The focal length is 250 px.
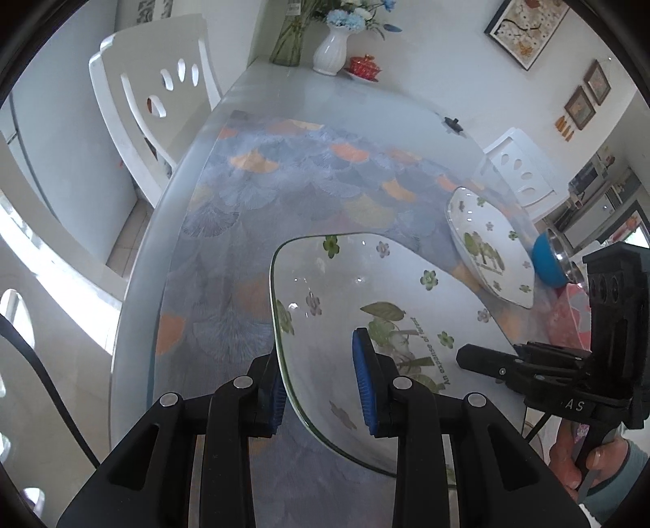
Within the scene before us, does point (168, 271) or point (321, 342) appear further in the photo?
point (168, 271)

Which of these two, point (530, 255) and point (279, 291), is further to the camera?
point (530, 255)

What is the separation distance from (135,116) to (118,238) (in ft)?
3.130

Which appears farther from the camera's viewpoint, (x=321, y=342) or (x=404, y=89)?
(x=404, y=89)

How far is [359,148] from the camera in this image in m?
0.346

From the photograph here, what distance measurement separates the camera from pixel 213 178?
0.230 meters

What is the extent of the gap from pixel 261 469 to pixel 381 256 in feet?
0.591

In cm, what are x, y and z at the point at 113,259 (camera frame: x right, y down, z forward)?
(-91.7, -5.1, 81.1)

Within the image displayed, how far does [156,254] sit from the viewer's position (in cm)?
17.3

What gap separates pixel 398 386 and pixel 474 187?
19.85 inches

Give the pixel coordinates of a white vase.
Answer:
[331, 51]

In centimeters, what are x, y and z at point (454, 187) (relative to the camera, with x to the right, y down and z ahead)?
(23.9, -15.3, 39.0)

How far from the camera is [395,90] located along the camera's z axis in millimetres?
694

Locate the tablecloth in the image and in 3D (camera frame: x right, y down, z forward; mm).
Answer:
[284,195], at (-38, -77, 244)

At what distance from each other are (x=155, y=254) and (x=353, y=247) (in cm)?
16.0

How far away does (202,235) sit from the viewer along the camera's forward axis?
0.193 metres

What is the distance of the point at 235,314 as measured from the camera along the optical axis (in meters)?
0.169

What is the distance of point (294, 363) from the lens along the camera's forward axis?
0.097 m

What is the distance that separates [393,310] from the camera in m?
0.174

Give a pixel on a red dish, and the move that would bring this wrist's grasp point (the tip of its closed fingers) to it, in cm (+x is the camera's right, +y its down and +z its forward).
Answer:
[364, 67], offset (12.5, -64.4, 42.5)

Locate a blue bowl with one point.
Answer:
(549, 264)
